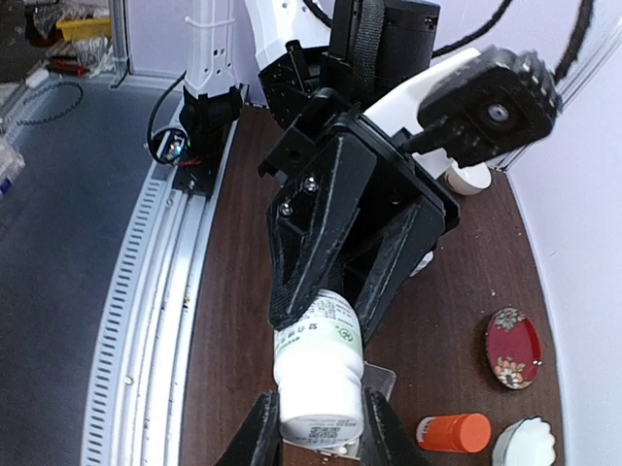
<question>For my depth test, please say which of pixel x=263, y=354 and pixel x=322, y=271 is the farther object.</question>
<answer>Pixel x=263, y=354</answer>
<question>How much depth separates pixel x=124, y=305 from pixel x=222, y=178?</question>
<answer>Approximately 14.9 cm</answer>
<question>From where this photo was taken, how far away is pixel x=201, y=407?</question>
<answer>Approximately 35.5 cm</answer>
